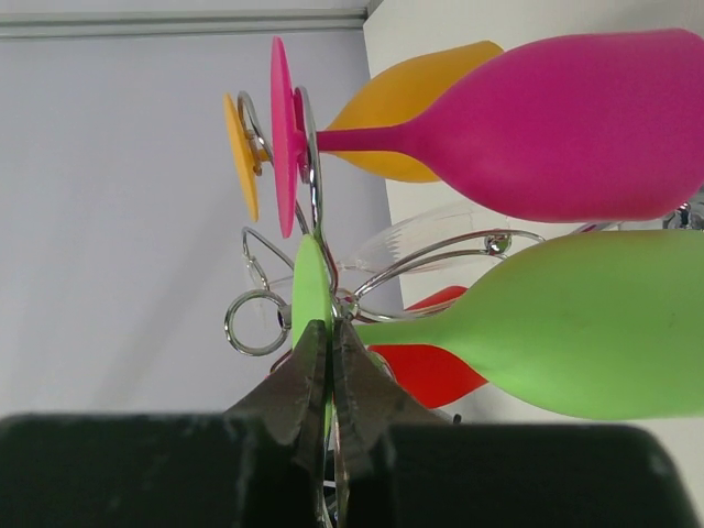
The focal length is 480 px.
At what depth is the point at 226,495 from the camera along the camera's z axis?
0.097 feet

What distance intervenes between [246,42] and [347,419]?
88.7 cm

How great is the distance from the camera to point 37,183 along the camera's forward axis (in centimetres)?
73.8

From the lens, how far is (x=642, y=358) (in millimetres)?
137

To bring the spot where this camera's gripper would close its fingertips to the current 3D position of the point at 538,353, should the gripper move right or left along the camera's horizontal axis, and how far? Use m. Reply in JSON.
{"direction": "right", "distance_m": 0.061}

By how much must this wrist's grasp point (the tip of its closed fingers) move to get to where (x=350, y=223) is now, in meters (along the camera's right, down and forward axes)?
(0.002, -0.096, 0.759)

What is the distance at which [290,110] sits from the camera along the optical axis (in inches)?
6.65

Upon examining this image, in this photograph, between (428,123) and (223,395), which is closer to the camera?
(428,123)

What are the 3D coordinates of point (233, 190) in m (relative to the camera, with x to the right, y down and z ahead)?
(-0.211, -0.130, 0.837)

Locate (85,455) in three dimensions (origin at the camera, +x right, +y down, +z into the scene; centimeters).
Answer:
(-1.8, 1.3, 3.1)

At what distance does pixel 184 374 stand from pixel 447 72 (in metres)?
0.716

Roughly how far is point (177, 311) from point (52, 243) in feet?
0.740

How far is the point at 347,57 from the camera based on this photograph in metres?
0.893

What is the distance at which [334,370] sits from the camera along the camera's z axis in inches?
3.99

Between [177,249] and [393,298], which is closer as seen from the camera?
[177,249]

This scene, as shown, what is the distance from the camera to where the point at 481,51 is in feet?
0.954

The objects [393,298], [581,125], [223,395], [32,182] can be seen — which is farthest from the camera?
[393,298]

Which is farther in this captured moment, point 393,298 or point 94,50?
point 393,298

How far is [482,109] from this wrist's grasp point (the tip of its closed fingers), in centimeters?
10.2

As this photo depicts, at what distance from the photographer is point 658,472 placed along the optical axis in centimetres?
3.1

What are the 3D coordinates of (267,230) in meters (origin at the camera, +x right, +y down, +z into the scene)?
(-0.154, -0.061, 0.857)

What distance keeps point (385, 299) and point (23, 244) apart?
0.629 meters

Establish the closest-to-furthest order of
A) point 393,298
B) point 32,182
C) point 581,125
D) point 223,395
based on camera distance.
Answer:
1. point 581,125
2. point 32,182
3. point 223,395
4. point 393,298

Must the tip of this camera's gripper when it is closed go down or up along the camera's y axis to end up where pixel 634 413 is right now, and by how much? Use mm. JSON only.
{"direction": "down", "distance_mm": 26}

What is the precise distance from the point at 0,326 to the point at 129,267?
213 millimetres

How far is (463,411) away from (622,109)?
26.22 inches

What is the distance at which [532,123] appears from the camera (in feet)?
0.586
